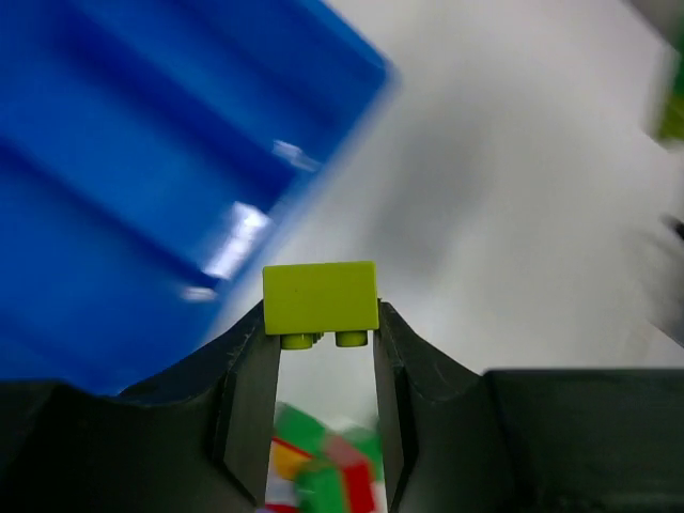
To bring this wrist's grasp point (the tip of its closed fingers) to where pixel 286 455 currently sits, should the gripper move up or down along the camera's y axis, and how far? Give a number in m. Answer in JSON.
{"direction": "down", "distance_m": 0.107}

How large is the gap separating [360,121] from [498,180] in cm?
18.9

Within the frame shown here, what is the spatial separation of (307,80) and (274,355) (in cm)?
25.8

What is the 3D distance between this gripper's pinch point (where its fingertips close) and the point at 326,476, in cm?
14.6

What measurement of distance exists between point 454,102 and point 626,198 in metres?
0.225

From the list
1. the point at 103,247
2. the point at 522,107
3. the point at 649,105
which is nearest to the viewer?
the point at 103,247

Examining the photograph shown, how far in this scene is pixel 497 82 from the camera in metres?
0.405

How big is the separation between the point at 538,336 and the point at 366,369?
0.171m

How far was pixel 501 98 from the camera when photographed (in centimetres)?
40.4

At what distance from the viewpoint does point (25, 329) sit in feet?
0.808

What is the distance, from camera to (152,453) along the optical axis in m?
0.053

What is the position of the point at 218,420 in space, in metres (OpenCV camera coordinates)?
(-0.023, 0.029, 0.074)

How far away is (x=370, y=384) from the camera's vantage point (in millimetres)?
320

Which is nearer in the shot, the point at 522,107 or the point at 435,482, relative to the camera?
the point at 435,482

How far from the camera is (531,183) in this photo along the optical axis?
40.2 cm

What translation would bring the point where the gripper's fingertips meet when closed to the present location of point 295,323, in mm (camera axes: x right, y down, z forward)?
(-7, -1, -39)

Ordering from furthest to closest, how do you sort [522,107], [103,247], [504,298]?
[522,107]
[504,298]
[103,247]

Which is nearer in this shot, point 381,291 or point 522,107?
point 381,291

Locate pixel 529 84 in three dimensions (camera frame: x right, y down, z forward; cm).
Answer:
(18.5, -17.4, 41.9)

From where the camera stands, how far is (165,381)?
0.078m

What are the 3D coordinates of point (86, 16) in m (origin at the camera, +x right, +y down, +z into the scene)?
(-0.164, -0.152, 0.262)

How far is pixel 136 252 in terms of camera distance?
0.272 metres

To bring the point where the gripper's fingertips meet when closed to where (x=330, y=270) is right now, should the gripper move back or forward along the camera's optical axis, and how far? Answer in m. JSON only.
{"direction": "back", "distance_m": 0.037}

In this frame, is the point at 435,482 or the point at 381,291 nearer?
the point at 435,482

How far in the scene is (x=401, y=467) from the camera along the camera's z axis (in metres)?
0.077

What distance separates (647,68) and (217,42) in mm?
488
